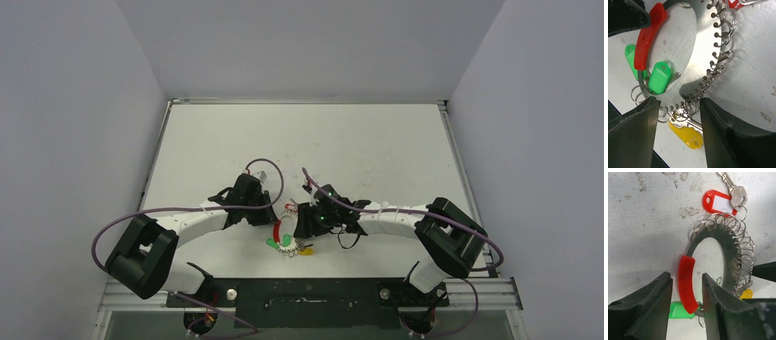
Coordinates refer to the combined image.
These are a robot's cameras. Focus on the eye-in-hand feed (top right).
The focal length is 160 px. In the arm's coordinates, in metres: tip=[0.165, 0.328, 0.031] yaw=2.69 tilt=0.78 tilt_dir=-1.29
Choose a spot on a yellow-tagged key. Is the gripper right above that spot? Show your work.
Yellow-tagged key: at (689, 133)
Where the gripper would land: (688, 92)
Gap right in the image ≈ -0.001 m
Gap up in the image ≈ -0.051 m
Image right, in the arm's axes = (cos(yaw), sin(yaw)) = (cos(2.69), sin(2.69)) = (-0.900, 0.436)
Image up, in the arm's axes = (-sin(yaw), cos(yaw)) = (-0.436, -0.900)
Move = gap right × image right + gap up × image up = -0.001 × (-0.900, 0.436) + (-0.051) × (-0.436, -0.900) = (0.023, 0.045) m
Goal = tip + move = (0.165, 0.328) + (0.023, 0.045) = (0.188, 0.373) m
Distance to move = √(0.023² + 0.045²) = 0.051 m
Lined up (within 0.02 m)? 0.051 ≥ 0.02, so no
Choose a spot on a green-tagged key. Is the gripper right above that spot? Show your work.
Green-tagged key: at (660, 77)
Where the gripper would land: (688, 92)
Gap right in the image ≈ -0.036 m
Gap up in the image ≈ 0.010 m
Image right, in the arm's axes = (cos(yaw), sin(yaw)) = (cos(2.69), sin(2.69)) = (-0.900, 0.436)
Image up, in the arm's axes = (-sin(yaw), cos(yaw)) = (-0.436, -0.900)
Move = gap right × image right + gap up × image up = -0.036 × (-0.900, 0.436) + 0.010 × (-0.436, -0.900) = (0.028, -0.025) m
Goal = tip + move = (0.165, 0.328) + (0.028, -0.025) = (0.193, 0.303) m
Distance to move = √(0.028² + (-0.025)²) = 0.038 m
Lined up (within 0.02 m)? 0.038 ≥ 0.02, so no
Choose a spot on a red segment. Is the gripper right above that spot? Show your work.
Red segment: at (649, 36)
Where the gripper would land: (688, 92)
Gap right in the image ≈ -0.051 m
Gap up in the image ≈ 0.054 m
Image right, in the arm's axes = (cos(yaw), sin(yaw)) = (cos(2.69), sin(2.69)) = (-0.900, 0.436)
Image up, in the arm's axes = (-sin(yaw), cos(yaw)) = (-0.436, -0.900)
Move = gap right × image right + gap up × image up = -0.051 × (-0.900, 0.436) + 0.054 × (-0.436, -0.900) = (0.022, -0.071) m
Goal = tip + move = (0.165, 0.328) + (0.022, -0.071) = (0.187, 0.257) m
Distance to move = √(0.022² + (-0.071)²) = 0.074 m
Lined up (within 0.02 m)? 0.074 ≥ 0.02, so no
